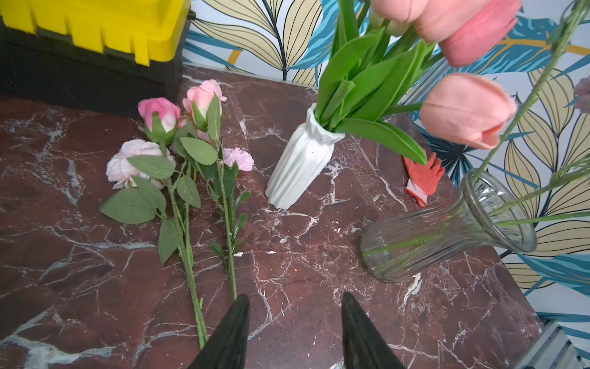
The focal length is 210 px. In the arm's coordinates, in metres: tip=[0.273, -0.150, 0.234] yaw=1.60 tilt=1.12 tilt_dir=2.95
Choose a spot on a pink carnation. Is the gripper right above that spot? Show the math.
Pink carnation: pixel (236, 155)
Going straight down, the gripper lands at: (222, 322)
Gap right in the image ≈ -0.026 m (as if seen from straight overhead; perspective puts the point's pixel right of the landing spot)
Gap up in the image ≈ 0.204 m
Image right, in the arm's axes = (cos(yaw), sin(yaw)) = (cos(1.60), sin(1.60)) = (-0.029, 1.000)
Image up, in the arm's axes = (-sin(yaw), cos(yaw)) = (-1.000, -0.029)
Move = gap right × image right + gap up × image up = -0.026 × (-0.029, 1.000) + 0.204 × (-1.000, -0.029) = (-0.203, -0.032) m
Goal = tip + move = (0.273, -0.150) + (-0.203, -0.032) = (0.070, -0.182) m
Distance to move = √((-0.203)² + (-0.032)²) = 0.206 m
Lined up (within 0.02 m)? 0.206 ≥ 0.02, so no
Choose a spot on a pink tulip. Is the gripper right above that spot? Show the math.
Pink tulip: pixel (468, 108)
Going straight down, the gripper lands at: (222, 322)
Gap right in the image ≈ 0.072 m
Gap up in the image ≈ 0.084 m
Image right, in the arm's axes = (cos(yaw), sin(yaw)) = (cos(1.60), sin(1.60)) = (-0.029, 1.000)
Image up, in the arm's axes = (-sin(yaw), cos(yaw)) = (-1.000, -0.029)
Move = gap right × image right + gap up × image up = 0.072 × (-0.029, 1.000) + 0.084 × (-1.000, -0.029) = (-0.086, 0.070) m
Goal = tip + move = (0.273, -0.150) + (-0.086, 0.070) = (0.187, -0.080) m
Distance to move = √((-0.086)² + 0.070²) = 0.111 m
Lined up (within 0.02 m)? 0.111 ≥ 0.02, so no
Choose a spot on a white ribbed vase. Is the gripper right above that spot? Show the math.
White ribbed vase: pixel (308, 151)
Going straight down, the gripper lands at: (222, 322)
Gap right in the image ≈ 0.050 m
Gap up in the image ≈ 0.163 m
Image right, in the arm's axes = (cos(yaw), sin(yaw)) = (cos(1.60), sin(1.60)) = (-0.029, 1.000)
Image up, in the arm's axes = (-sin(yaw), cos(yaw)) = (-1.000, -0.029)
Move = gap right × image right + gap up × image up = 0.050 × (-0.029, 1.000) + 0.163 × (-1.000, -0.029) = (-0.164, 0.045) m
Goal = tip + move = (0.273, -0.150) + (-0.164, 0.045) = (0.109, -0.105) m
Distance to move = √((-0.164)² + 0.045²) = 0.170 m
Lined up (within 0.02 m)? 0.170 ≥ 0.02, so no
